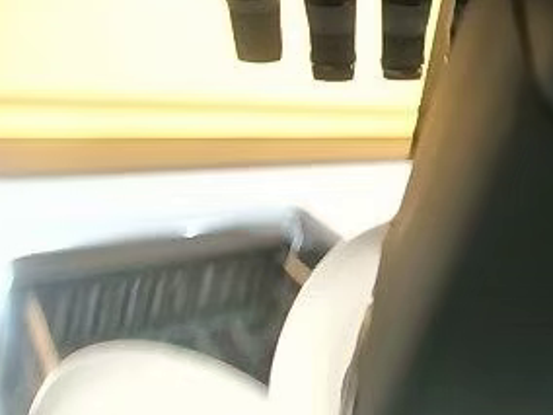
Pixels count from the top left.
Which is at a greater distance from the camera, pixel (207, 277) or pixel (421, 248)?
Pixel (207, 277)
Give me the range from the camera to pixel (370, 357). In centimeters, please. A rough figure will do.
8 centimeters
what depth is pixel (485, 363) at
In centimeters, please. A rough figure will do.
6 centimeters
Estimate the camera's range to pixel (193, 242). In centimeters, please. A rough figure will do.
53 centimeters
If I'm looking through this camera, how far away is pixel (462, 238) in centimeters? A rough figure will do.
6 centimeters
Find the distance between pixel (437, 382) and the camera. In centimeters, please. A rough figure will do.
7 centimeters
